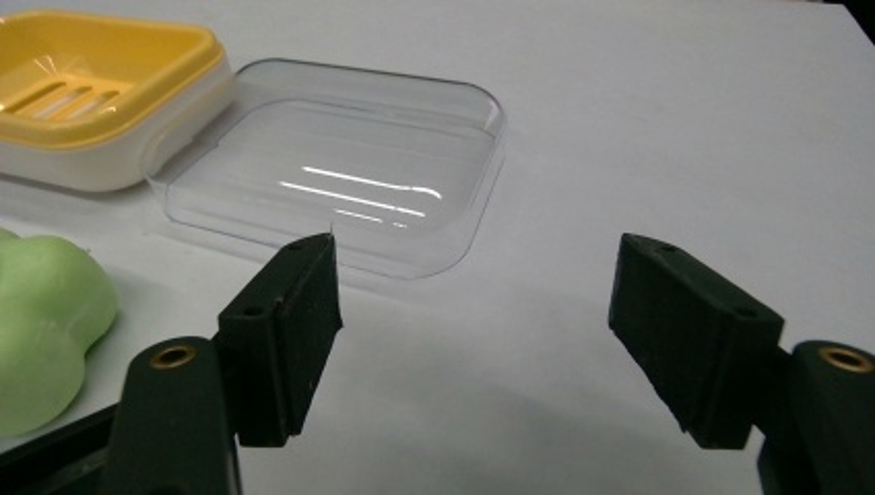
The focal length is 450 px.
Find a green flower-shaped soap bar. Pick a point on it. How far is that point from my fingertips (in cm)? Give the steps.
Where the fingertips would meet: at (472, 273), depth ≈ 11.2 cm
Green flower-shaped soap bar: at (56, 285), depth ≈ 11.8 cm
Forward = object depth - fingertip depth = 11.8 - 11.2 = 0.6 cm
Right of the fingertips ≈ -11.0 cm
Down from the fingertips ≈ 0.4 cm
Total distance = √(forward² + right² + down²) = √(0.6² + (-11.0)² + 0.4²) = 11.0 cm
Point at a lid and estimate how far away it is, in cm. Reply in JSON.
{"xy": [351, 151], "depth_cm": 20.1}
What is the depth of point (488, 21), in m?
0.297
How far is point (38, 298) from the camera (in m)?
0.114
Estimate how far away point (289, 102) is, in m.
0.231
